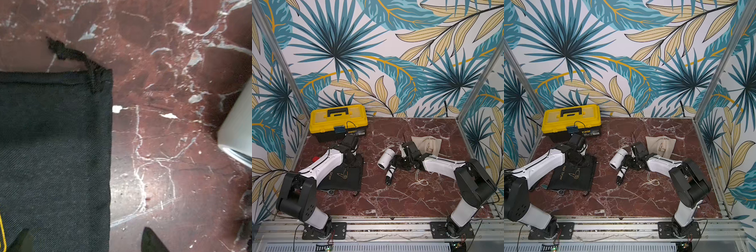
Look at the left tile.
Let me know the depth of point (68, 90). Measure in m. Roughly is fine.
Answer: roughly 0.14 meters
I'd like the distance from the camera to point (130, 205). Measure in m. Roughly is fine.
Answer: roughly 0.18 meters
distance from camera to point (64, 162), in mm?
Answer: roughly 147 millimeters
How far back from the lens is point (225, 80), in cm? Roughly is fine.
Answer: roughly 20 centimeters
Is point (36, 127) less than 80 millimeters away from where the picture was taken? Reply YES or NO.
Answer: NO
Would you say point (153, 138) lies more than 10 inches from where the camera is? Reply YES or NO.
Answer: NO
